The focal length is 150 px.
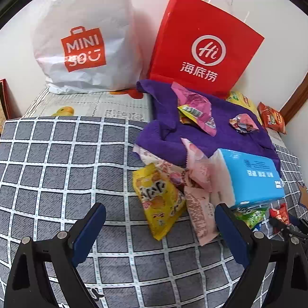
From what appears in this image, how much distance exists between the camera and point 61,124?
8.09 inches

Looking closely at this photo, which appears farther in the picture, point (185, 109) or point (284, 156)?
point (284, 156)

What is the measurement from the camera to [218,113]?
360 mm

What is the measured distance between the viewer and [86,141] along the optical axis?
0.688 ft

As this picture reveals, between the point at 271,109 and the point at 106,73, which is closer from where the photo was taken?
the point at 106,73

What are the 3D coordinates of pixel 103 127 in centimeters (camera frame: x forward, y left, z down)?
(22.9, 8.3, -4.4)

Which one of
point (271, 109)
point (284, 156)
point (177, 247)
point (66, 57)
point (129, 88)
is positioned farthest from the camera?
point (271, 109)

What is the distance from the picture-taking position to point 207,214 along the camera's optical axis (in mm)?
161

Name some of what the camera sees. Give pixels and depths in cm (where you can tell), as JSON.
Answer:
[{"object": "grey checked bed cover", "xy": [51, 165], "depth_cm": 17.3}, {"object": "yellow snack packet", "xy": [158, 199], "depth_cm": 14.9}, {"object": "pink packet", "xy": [198, 213], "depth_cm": 16.1}, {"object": "purple towel", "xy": [233, 137], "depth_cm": 31.8}, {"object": "white plastic bag", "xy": [84, 47]}, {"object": "red paper bag", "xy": [205, 47], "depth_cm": 25.3}]

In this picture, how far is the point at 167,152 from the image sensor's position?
8.07 inches

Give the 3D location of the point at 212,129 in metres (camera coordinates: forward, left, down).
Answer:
(0.284, -0.120, -0.053)

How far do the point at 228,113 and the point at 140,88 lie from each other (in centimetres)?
25.9

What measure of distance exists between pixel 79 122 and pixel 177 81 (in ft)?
0.827

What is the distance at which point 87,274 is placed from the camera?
10.7 centimetres

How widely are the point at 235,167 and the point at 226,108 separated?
26.9 centimetres

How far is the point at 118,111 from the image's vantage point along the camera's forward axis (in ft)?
0.904

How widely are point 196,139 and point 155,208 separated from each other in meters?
0.170

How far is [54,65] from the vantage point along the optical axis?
213mm
